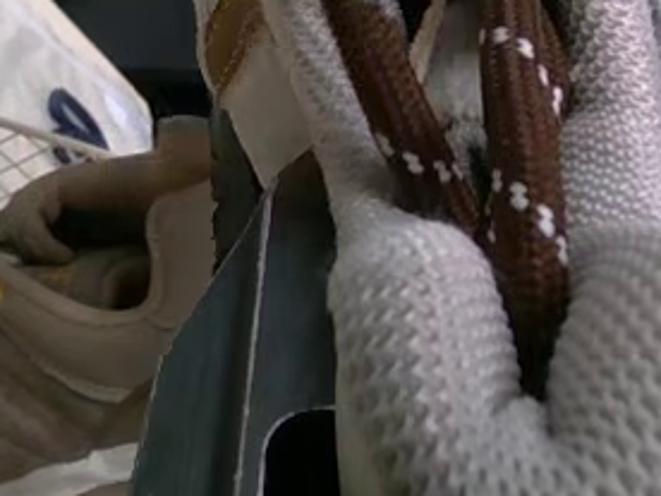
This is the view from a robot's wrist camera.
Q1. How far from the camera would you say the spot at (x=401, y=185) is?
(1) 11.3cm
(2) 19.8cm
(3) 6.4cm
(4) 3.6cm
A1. 3

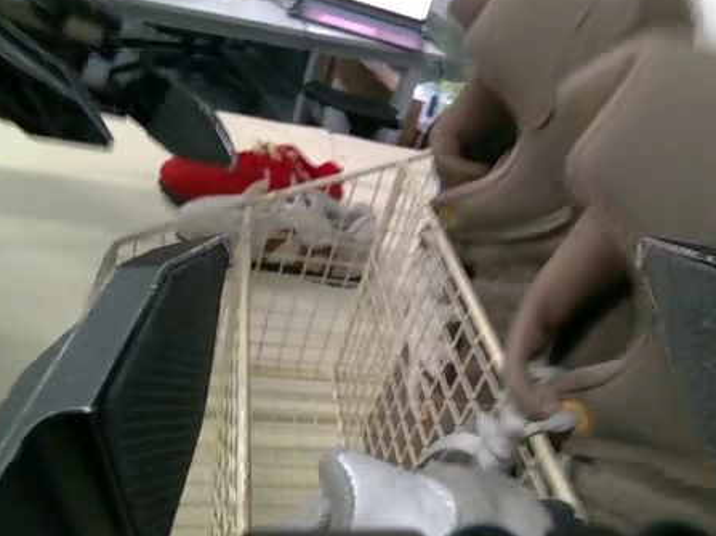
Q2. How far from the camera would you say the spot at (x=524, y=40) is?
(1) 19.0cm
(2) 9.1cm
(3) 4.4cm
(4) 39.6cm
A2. 1

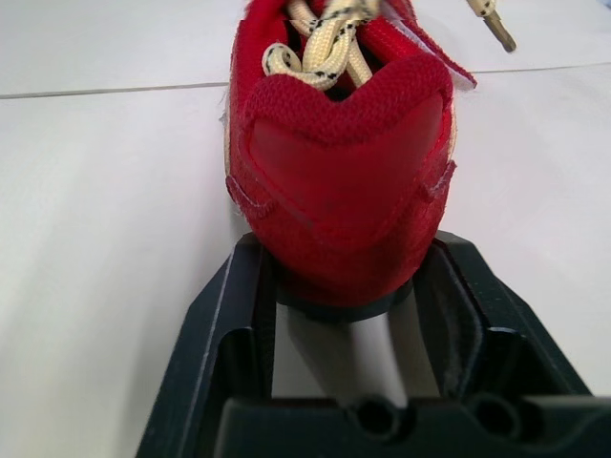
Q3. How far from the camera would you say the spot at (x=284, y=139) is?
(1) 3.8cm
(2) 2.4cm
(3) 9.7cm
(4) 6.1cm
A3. 4

